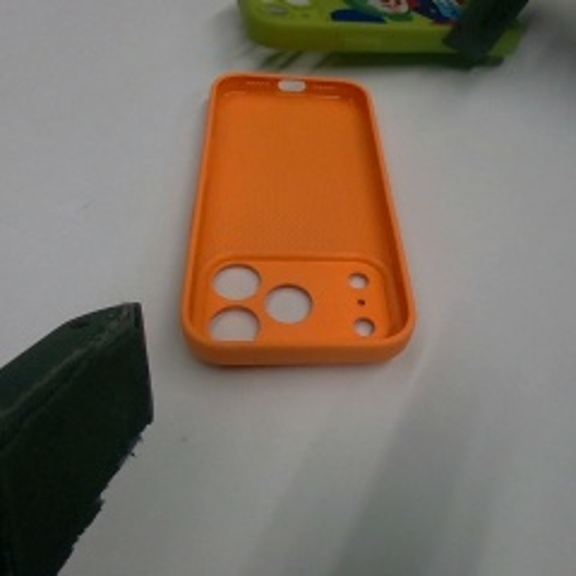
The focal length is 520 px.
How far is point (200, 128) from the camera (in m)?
0.235
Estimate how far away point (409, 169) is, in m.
0.236
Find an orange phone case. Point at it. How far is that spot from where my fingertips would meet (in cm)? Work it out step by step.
Where the fingertips would meet: pixel (399, 322), depth ~ 11.4 cm
Orange phone case: pixel (296, 217), depth ~ 20.6 cm
Forward = object depth - fingertip depth = 20.6 - 11.4 = 9.2 cm
Right of the fingertips ~ -3.3 cm
Down from the fingertips ~ -3.6 cm
Distance = sqrt(forward**2 + right**2 + down**2) = sqrt(9.2**2 + (-3.3)**2 + (-3.6)**2) = 10.4 cm
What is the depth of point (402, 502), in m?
0.148
